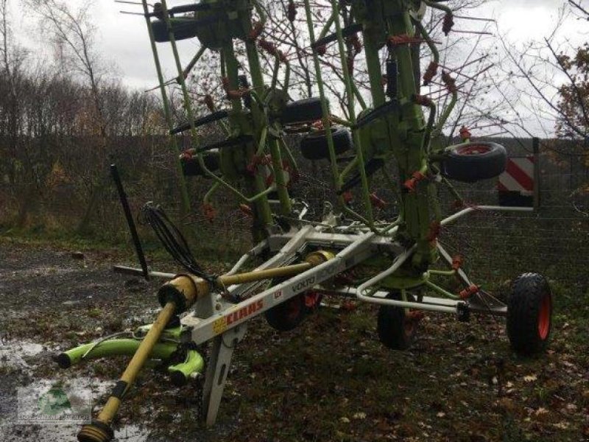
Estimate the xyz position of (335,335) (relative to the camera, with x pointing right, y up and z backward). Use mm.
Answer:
(409, -1145, -6250)

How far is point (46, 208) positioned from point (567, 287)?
46.7 ft

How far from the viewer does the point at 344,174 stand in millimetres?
4988

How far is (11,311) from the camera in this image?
777 cm

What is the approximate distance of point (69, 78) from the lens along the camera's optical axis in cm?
3048

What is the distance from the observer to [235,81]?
5.83m

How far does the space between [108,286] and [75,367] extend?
3.82 m

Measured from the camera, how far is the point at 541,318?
516cm

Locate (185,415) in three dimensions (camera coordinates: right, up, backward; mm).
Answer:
(-759, -1352, -4340)

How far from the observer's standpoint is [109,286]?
9.21 meters

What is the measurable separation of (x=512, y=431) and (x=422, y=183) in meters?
2.01

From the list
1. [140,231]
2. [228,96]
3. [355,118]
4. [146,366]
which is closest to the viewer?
[146,366]

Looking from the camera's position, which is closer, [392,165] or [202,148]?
[202,148]

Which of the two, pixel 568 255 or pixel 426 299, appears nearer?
pixel 426 299

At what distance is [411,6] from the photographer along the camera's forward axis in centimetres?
498

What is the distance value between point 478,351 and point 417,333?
750 millimetres

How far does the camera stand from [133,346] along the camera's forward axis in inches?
147

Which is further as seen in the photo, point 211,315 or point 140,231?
point 140,231

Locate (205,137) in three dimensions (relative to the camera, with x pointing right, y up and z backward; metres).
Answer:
(-1.80, 1.69, -12.65)

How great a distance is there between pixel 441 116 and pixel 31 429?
375 centimetres

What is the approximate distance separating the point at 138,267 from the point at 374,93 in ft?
21.8

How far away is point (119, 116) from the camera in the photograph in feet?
83.5

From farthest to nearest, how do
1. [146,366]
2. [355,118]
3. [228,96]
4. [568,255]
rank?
[568,255] > [228,96] > [355,118] > [146,366]
